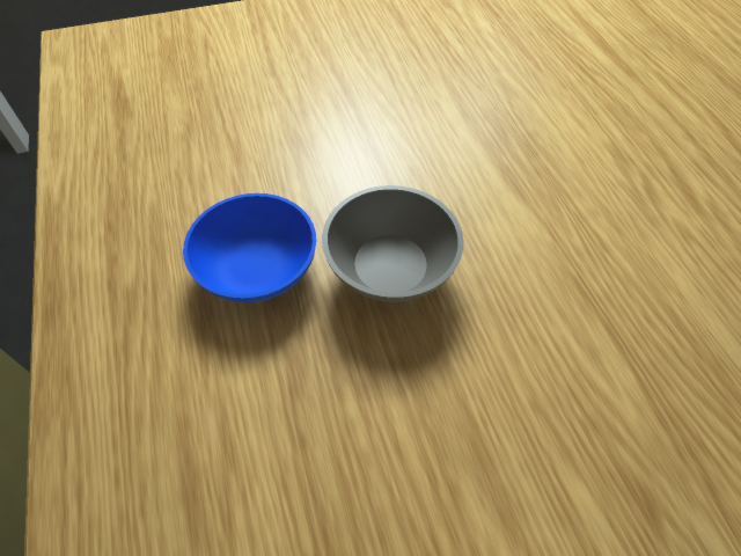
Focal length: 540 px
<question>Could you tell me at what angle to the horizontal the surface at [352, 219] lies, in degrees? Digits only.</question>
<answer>60</answer>
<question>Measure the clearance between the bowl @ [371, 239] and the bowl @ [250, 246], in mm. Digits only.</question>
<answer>7</answer>
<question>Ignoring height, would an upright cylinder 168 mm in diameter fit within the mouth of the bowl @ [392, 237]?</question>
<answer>Nope</answer>
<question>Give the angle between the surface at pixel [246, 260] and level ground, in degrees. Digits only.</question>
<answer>0</answer>
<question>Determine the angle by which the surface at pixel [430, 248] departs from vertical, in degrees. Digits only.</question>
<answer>42</answer>
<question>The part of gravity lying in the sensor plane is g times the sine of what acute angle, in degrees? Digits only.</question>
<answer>34</answer>
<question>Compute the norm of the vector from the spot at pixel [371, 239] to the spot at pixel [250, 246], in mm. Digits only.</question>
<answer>96</answer>
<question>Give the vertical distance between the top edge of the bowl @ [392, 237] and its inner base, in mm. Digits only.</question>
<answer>32</answer>
